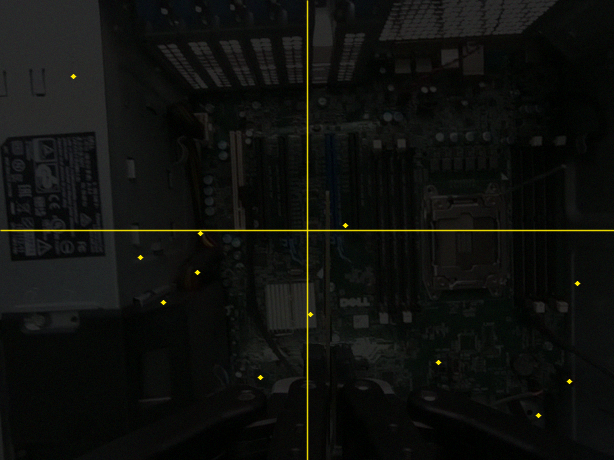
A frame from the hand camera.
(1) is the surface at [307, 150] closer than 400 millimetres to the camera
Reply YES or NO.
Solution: YES
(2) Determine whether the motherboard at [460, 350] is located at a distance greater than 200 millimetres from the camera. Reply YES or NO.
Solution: YES
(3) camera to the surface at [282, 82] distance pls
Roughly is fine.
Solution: 320 millimetres
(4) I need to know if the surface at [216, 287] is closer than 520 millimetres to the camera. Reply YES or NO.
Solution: YES
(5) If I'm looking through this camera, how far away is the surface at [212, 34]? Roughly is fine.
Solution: 231 millimetres
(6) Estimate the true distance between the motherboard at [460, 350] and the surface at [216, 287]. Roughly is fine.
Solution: 226 millimetres
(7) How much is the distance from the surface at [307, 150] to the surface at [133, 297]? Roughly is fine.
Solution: 185 millimetres
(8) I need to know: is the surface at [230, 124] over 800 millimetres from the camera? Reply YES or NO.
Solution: NO
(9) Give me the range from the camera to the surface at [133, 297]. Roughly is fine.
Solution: 214 millimetres
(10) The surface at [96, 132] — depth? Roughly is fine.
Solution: 194 millimetres
